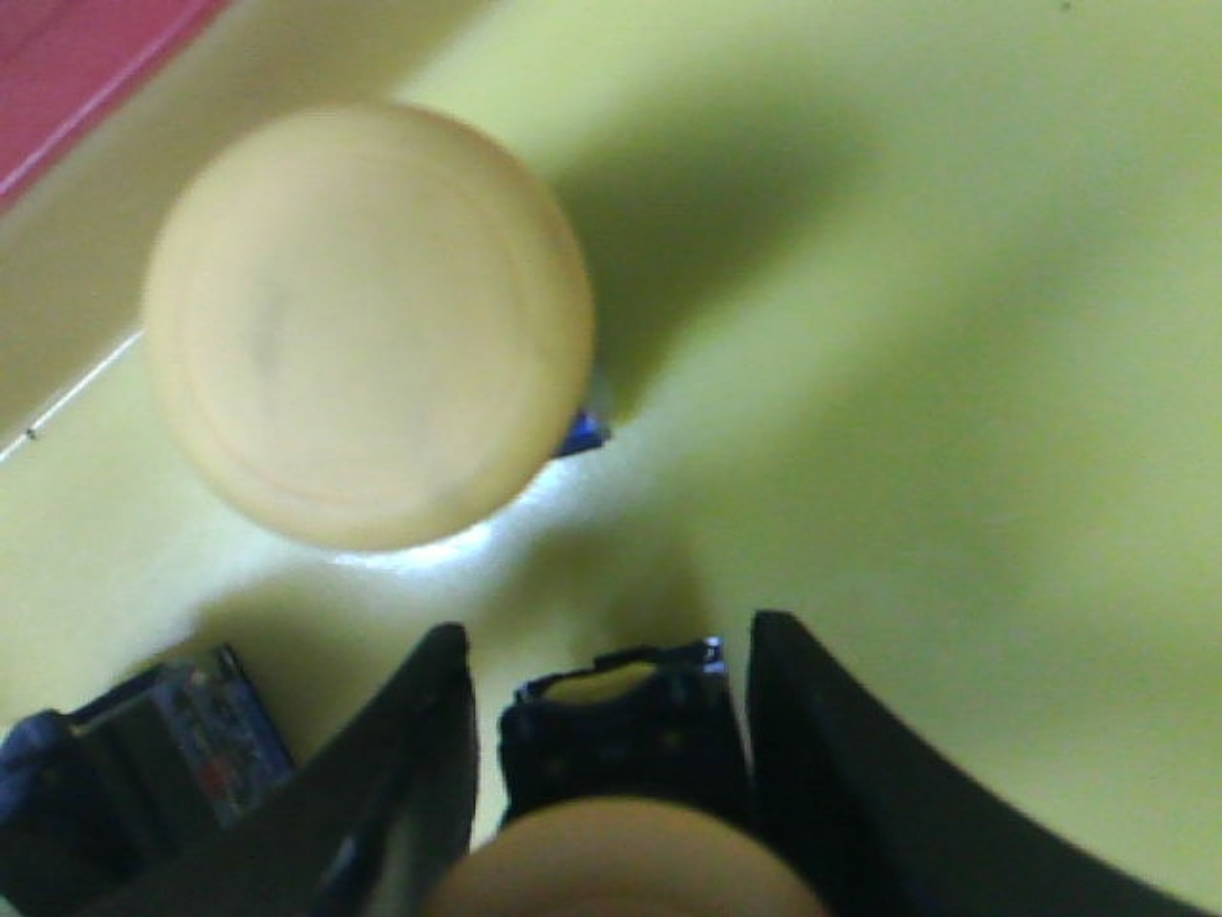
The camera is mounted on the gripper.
The yellow button at (371, 304) has a width of 4 centimetres.
Between the yellow button at (371, 304) and the yellow tray, the object deeper in the scene is the yellow tray.
